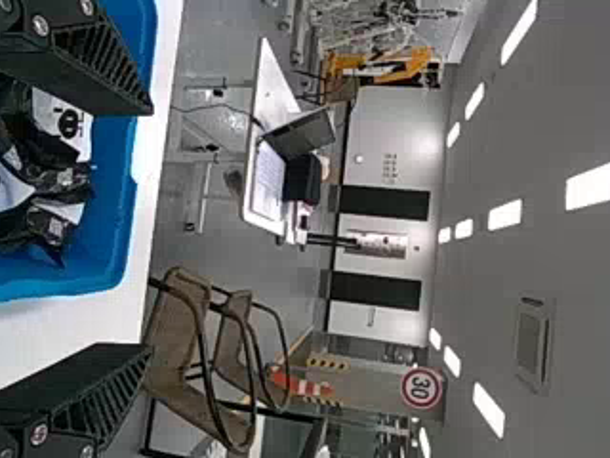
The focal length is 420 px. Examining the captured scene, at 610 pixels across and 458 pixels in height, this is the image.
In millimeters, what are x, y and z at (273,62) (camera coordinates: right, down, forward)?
(-110, -585, 1443)

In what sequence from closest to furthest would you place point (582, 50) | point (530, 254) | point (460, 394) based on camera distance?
point (582, 50) < point (530, 254) < point (460, 394)

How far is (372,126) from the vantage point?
9.36 metres

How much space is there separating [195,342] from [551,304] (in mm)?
3373

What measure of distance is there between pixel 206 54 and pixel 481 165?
5.39 m

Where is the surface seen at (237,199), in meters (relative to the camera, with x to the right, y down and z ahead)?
(-0.289, -0.127, 1.772)

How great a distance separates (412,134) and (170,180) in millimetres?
7845

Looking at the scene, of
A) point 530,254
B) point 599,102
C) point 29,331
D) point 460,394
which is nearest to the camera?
point 29,331

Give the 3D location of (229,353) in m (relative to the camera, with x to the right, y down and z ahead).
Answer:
(-0.361, 0.599, 1.984)

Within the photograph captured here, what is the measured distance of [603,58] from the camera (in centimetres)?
329.0

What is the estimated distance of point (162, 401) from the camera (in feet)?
4.34

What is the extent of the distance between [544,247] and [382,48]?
122.92 inches

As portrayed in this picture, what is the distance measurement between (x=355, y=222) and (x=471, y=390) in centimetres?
455.1

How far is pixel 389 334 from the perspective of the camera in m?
9.88

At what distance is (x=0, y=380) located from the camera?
0.40m

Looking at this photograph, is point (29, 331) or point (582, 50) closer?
point (29, 331)

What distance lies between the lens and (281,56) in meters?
4.14

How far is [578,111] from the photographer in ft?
11.88

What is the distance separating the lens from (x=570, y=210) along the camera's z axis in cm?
352.9

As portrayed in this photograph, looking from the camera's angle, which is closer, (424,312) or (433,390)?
(433,390)

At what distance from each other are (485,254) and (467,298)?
1.06 metres

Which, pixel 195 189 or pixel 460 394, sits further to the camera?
pixel 460 394

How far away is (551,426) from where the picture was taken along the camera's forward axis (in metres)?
3.49
